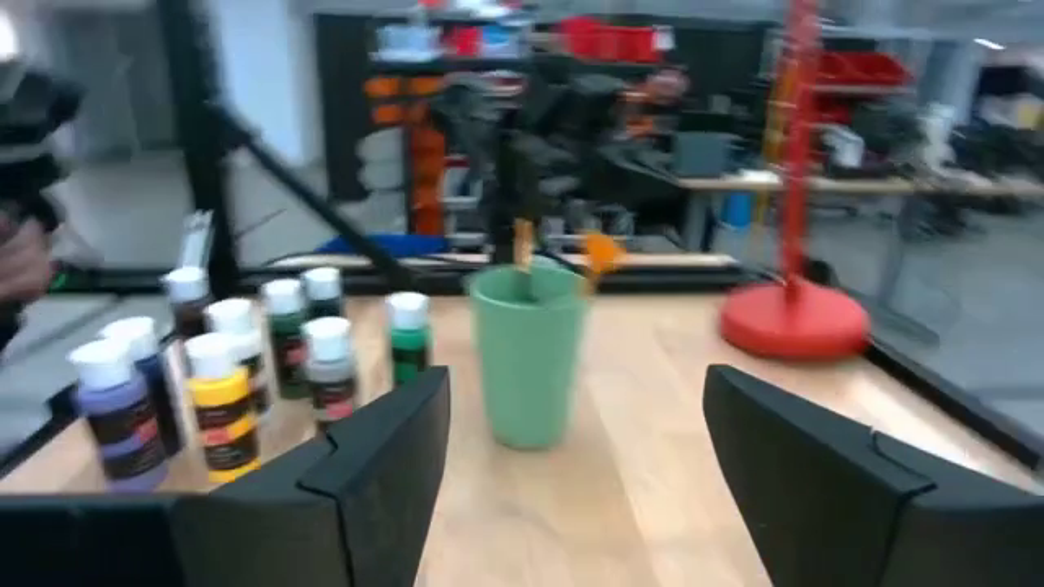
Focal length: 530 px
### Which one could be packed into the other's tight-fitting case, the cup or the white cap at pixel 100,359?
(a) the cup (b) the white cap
(b) the white cap

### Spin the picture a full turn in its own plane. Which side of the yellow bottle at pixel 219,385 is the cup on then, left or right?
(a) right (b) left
(a) right

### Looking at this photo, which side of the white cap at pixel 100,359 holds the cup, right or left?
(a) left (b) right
(b) right

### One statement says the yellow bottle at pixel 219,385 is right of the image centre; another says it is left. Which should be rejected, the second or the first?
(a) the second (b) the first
(b) the first

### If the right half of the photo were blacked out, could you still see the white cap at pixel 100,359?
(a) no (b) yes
(b) yes

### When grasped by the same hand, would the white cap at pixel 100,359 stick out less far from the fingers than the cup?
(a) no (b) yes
(b) yes

